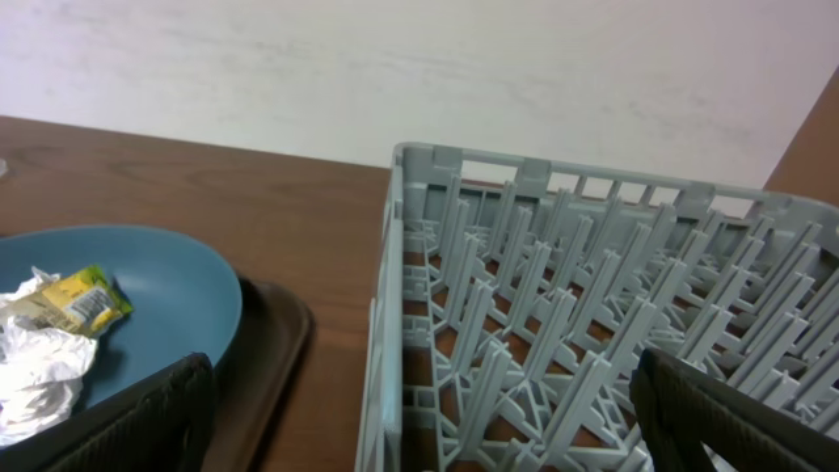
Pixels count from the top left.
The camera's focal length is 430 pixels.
1. What lateral offset do the fingertips have to make up to be aligned with the dark blue plate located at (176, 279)? Reply in plain English.
Roughly 18.2 cm to the left.
2. What is the projected distance from the fingertips to the dark blue plate along the approach direction? Reply in plain English.
About 20.3 cm.
